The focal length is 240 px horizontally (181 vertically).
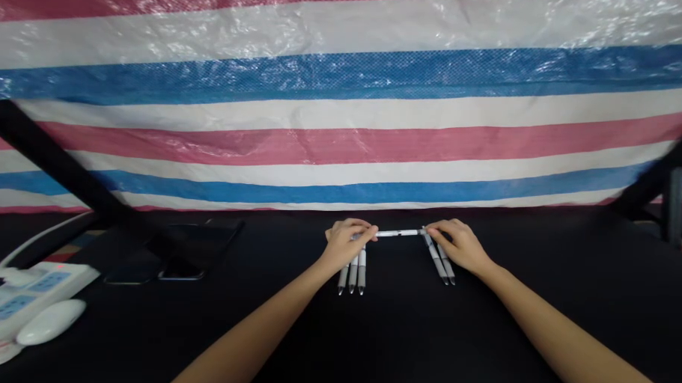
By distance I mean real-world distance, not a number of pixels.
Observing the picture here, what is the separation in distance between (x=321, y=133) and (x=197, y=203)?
361 millimetres

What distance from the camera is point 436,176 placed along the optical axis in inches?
15.34

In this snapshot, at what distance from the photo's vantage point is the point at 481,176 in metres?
0.391

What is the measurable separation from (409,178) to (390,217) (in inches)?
6.84

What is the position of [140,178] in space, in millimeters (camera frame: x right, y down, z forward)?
(-387, -36, 498)

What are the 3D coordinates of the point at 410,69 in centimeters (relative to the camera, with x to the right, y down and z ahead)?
(8.1, -19.0, 25.6)

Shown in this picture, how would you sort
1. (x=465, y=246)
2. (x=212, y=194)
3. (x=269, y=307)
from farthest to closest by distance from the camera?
(x=212, y=194), (x=465, y=246), (x=269, y=307)

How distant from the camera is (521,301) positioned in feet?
0.958

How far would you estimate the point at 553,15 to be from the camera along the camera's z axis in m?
0.202

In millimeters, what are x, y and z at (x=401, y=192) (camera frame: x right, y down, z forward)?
(114, 1, 433)

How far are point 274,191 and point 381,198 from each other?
0.200 meters

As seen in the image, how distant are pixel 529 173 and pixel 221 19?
530mm

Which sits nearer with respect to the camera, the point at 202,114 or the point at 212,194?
the point at 202,114

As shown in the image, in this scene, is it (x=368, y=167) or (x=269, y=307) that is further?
(x=368, y=167)

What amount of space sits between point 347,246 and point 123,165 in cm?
45.1

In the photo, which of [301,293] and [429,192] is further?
[429,192]

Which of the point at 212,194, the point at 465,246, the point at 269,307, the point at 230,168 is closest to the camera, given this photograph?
the point at 269,307

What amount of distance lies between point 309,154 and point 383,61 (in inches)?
7.84

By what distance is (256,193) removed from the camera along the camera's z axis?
46.3cm

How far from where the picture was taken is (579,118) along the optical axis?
1.000ft

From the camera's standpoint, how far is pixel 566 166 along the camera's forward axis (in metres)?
0.386

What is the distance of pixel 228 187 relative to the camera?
1.510 ft

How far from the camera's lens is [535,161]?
0.373 metres
